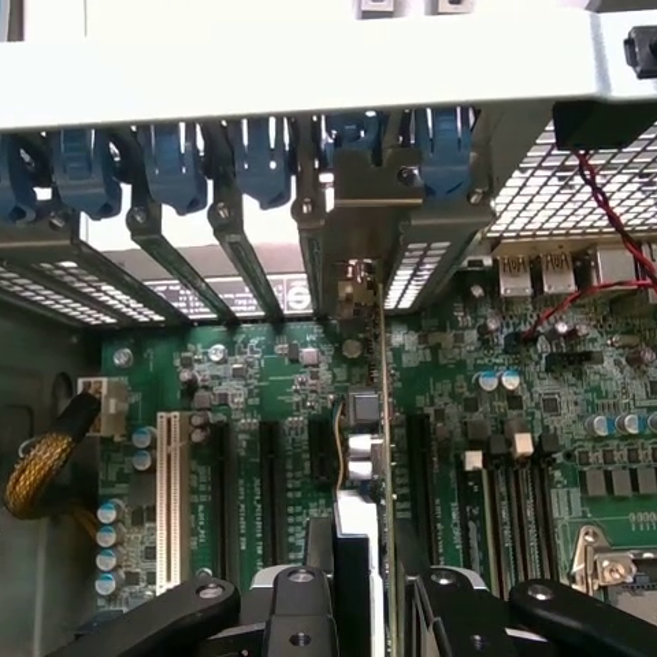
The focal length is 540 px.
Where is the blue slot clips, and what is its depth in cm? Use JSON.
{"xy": [175, 159], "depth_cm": 11.7}
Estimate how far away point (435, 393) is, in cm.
23.0
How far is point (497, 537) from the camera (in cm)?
21.7
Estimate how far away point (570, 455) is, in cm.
22.3
